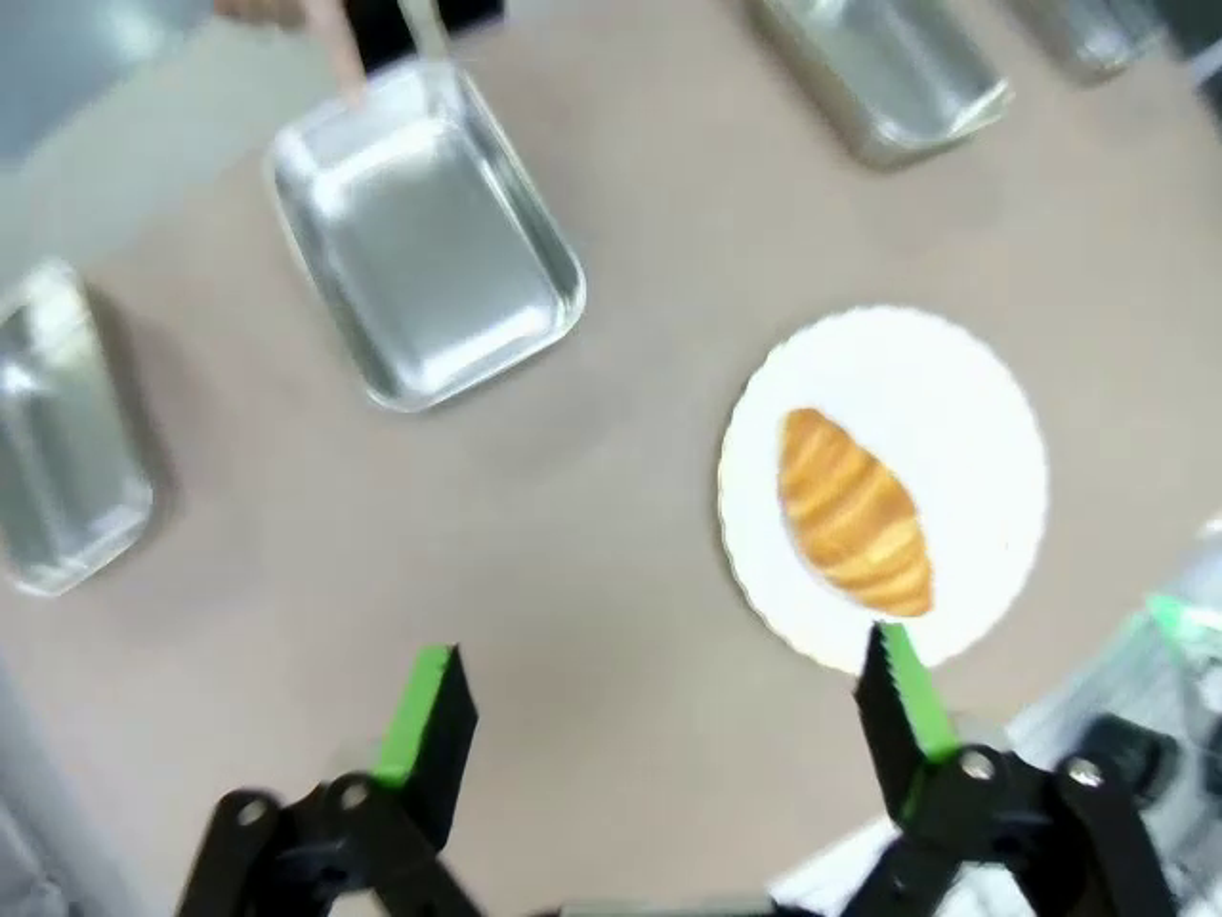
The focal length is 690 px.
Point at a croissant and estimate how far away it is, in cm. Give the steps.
Pixel: (854, 524)
Endpoints: (810, 560), (894, 476)
Span in pixels = sqrt((894 - 810)^2 + (560 - 476)^2) = 119 px
Real span ≈ 6.8 cm
Distance = focal length * real span / span in pixels = 690 * 6.8 / 119 = 39.4 cm
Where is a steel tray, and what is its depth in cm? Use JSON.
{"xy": [443, 268], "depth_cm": 38.7}
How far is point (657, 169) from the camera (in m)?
0.406
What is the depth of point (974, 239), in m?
0.423
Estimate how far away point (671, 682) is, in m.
0.393
